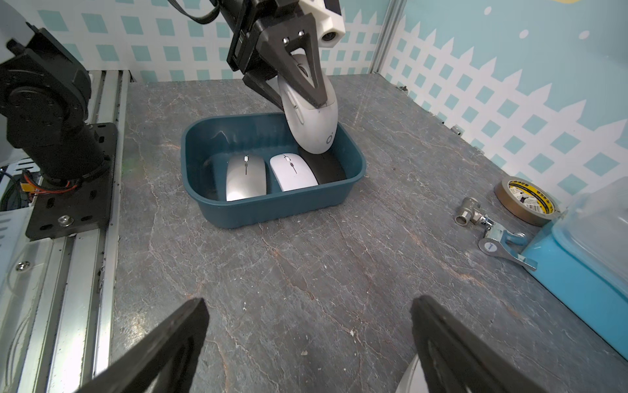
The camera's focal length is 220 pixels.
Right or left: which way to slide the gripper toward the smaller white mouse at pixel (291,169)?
Looks like left.
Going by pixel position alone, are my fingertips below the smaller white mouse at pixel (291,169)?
Yes.
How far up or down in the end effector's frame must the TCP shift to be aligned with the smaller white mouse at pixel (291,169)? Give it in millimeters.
It's 40 millimeters down.
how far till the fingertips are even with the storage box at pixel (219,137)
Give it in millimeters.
Approx. 292 millimeters.
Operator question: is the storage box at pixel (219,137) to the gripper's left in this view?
Yes.
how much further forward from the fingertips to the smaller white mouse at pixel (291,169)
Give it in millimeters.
Approximately 261 millimeters.
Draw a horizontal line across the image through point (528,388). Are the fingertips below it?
No.
